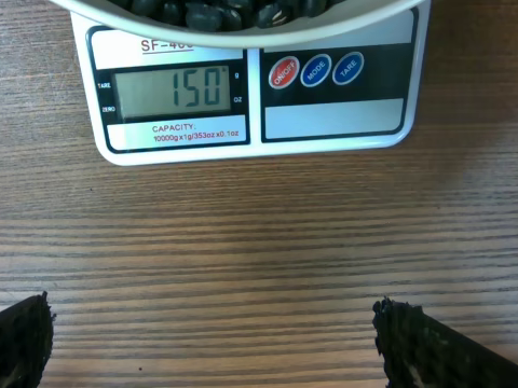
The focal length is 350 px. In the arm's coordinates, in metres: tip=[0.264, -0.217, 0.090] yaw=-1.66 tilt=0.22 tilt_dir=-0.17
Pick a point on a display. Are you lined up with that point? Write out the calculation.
Display: at (176, 91)
Spot straight below the gripper: (217, 212)
Offset right in the picture ≈ -0.019 m
Offset up in the picture ≈ 0.063 m
Picture right, in the arm's axes = (cos(yaw), sin(yaw)) = (cos(-1.66), sin(-1.66)) = (-0.089, -0.996)
Picture up, in the arm's axes = (-sin(yaw), cos(yaw)) = (0.996, -0.089)
Move = offset right * picture right + offset up * picture up = -0.019 * (-0.089, -0.996) + 0.063 * (0.996, -0.089) = (0.064, 0.013) m
Target = tip + move = (0.264, -0.217) + (0.064, 0.013) = (0.328, -0.204) m
Length of the move = sqrt(0.064^2 + 0.013^2) = 0.065 m
Lined up (within 0.02 m)? 0.065 >= 0.02, so no
